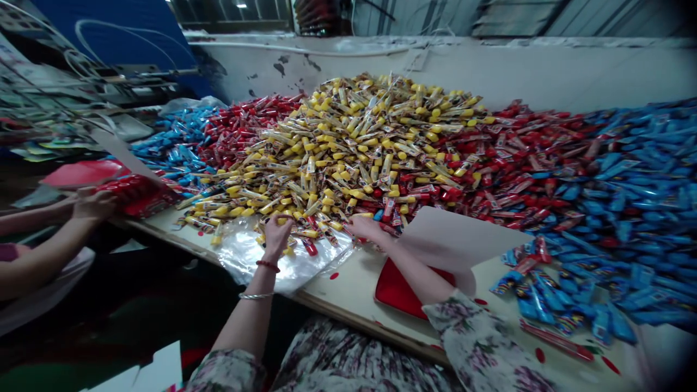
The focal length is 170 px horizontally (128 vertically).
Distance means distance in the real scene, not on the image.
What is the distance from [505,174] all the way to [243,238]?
1.005 metres

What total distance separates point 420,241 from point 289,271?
36.2 cm

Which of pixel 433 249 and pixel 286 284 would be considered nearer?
pixel 433 249

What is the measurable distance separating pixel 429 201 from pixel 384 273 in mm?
387

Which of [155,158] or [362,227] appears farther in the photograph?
[155,158]

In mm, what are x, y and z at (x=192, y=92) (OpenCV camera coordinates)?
(-1066, -980, 1221)

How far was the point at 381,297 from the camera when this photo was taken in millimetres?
399

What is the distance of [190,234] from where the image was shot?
1.885 feet

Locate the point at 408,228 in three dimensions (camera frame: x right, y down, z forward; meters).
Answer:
(0.150, 0.095, 0.373)

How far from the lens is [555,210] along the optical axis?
23.97 inches

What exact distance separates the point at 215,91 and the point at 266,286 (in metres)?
1.787

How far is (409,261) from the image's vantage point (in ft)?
1.084

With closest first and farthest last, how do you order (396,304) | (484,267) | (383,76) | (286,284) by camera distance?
(396,304) → (286,284) → (484,267) → (383,76)

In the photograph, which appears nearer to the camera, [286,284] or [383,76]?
[286,284]

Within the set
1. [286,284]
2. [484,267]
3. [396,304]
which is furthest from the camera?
[484,267]

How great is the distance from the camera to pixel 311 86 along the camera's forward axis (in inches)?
41.56

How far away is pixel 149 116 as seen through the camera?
115.2 centimetres

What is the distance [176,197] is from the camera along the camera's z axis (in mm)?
701

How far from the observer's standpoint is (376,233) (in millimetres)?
389

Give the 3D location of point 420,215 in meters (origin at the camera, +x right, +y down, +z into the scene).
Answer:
(0.159, 0.051, 0.337)

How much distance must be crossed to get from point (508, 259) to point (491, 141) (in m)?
0.588

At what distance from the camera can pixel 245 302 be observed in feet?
0.987

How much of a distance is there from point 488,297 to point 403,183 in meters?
0.480
